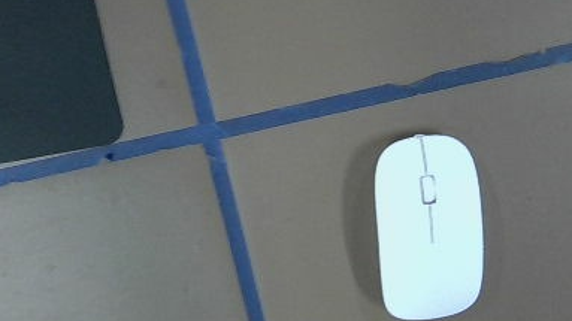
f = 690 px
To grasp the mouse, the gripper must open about 5.9 cm.
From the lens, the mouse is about 38.3 cm away.
